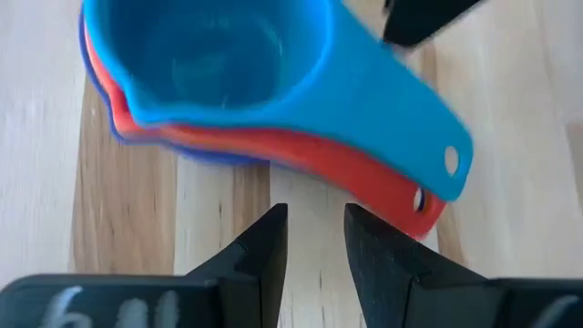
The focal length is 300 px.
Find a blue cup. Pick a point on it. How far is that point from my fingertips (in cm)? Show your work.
Where the fingertips would meet: at (320, 218), depth ~ 11.0 cm
Blue cup: at (205, 69), depth ~ 11.6 cm
Forward = object depth - fingertip depth = 11.6 - 11.0 = 0.6 cm
Right of the fingertips ~ -4.5 cm
Down from the fingertips ~ -5.7 cm
Distance = sqrt(forward**2 + right**2 + down**2) = sqrt(0.6**2 + (-4.5)**2 + (-5.7)**2) = 7.3 cm
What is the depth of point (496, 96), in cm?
17.5
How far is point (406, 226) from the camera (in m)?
0.104
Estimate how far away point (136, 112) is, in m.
0.076
